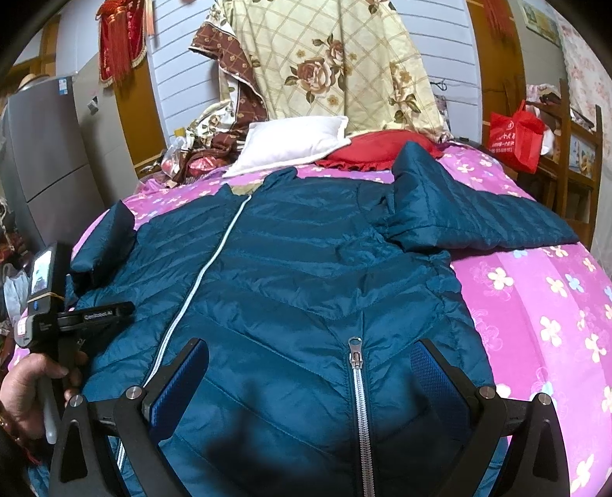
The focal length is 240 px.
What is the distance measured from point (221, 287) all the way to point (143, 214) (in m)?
0.587

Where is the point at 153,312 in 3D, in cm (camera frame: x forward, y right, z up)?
(23.2, -17.9, -7.0)

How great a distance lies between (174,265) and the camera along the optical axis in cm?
31.6

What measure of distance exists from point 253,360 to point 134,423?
0.131m

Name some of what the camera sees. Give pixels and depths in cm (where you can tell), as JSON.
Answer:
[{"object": "grey fridge", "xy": [43, 159]}, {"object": "pocket zipper", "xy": [356, 369], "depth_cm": 15.6}, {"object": "large teal quilted jacket", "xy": [296, 276], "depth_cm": 25.2}, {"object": "red bag", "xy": [516, 136]}, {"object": "white pillow", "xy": [292, 141], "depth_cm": 74.9}, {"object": "floral quilt", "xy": [327, 61]}]

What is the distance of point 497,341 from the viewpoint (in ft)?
0.509

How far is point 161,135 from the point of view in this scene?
1124mm

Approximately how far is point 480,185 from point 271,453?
640 mm

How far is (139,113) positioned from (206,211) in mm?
1266

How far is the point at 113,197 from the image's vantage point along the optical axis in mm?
1389

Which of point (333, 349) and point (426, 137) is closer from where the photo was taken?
point (333, 349)

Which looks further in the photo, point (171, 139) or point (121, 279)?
point (171, 139)

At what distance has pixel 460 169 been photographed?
0.559m

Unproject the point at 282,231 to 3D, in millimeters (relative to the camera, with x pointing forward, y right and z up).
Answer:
(345, -34, 24)

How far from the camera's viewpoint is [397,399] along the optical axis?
0.129m

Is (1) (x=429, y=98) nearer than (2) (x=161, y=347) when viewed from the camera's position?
No

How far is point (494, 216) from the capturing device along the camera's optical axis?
0.926 ft

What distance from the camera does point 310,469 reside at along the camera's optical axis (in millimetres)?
97
